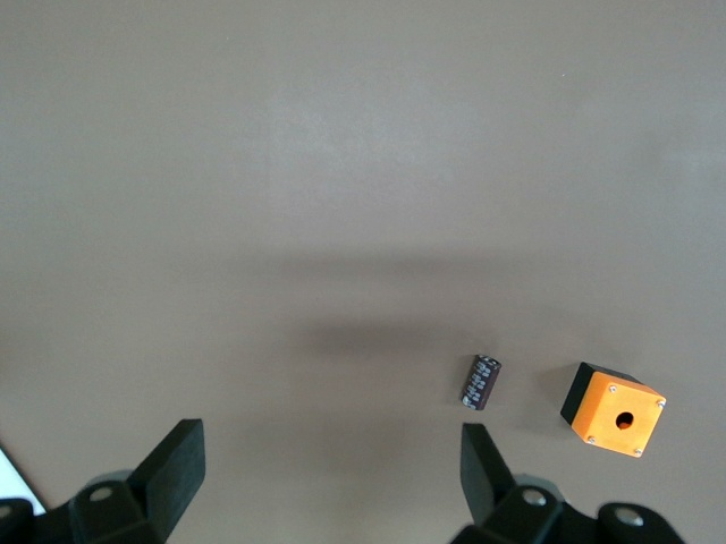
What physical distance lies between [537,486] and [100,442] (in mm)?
616

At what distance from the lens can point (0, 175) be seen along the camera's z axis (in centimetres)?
49.9

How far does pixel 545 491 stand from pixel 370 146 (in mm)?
437

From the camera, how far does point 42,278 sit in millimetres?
521

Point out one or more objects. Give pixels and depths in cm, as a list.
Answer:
- small dark cylinder (481, 380): 52.2 cm

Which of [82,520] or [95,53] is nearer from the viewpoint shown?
[82,520]

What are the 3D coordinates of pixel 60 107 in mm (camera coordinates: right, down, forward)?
(-341, -187, 486)

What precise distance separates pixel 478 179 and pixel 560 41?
17.1 cm

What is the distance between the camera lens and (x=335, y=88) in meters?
0.484

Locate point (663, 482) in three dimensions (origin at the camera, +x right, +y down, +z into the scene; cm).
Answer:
(39.3, 27.6, 57.5)

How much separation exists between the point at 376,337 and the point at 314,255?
0.406ft

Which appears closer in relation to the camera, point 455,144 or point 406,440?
point 455,144

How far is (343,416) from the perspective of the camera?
55.5 cm

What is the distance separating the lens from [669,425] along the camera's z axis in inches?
22.03

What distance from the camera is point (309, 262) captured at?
1.702ft

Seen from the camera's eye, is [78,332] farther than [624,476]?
No

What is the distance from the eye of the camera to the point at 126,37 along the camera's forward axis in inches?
18.61

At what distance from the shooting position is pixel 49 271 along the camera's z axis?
520 mm
